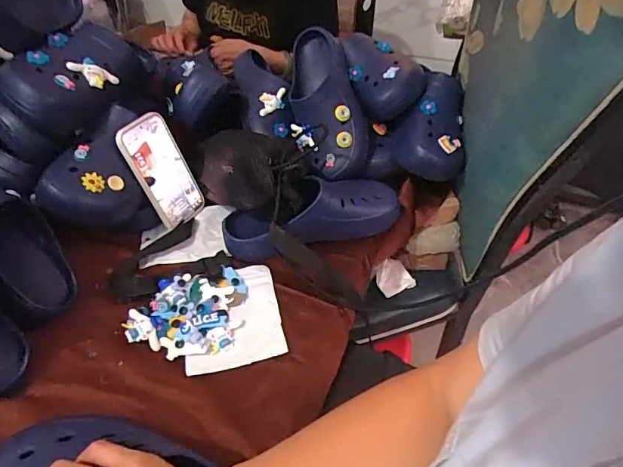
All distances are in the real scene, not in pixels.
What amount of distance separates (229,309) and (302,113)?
1.089 ft

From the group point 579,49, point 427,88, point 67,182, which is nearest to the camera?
point 579,49

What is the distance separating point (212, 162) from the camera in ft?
2.125

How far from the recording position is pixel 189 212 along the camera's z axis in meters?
0.679

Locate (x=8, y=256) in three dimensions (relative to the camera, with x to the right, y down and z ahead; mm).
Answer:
(-360, 27, 511)

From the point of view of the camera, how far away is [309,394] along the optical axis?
1.608 feet

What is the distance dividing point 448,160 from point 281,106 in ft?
0.948

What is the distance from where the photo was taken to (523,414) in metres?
0.245

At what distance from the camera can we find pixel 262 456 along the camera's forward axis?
362 millimetres

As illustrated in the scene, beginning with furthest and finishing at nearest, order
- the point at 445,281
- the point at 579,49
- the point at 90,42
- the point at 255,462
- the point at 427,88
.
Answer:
the point at 445,281 > the point at 427,88 > the point at 90,42 > the point at 579,49 > the point at 255,462

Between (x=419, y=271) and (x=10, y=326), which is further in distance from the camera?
(x=419, y=271)

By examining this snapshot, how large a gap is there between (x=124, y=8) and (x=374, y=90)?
1.656 meters

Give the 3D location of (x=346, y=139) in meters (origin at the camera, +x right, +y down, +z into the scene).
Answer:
(0.055, -0.150, 0.684)

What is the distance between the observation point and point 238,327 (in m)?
0.538

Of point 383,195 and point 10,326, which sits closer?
point 10,326

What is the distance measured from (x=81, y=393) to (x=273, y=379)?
21.3cm

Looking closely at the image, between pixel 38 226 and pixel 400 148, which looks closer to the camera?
pixel 38 226

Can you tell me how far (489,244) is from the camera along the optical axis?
69.9 centimetres

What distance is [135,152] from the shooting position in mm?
589

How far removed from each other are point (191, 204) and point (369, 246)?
0.288 metres

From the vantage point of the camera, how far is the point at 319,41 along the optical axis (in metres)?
0.731

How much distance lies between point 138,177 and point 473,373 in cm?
48.6

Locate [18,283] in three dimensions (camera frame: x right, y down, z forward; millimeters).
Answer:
(-338, 57, 498)
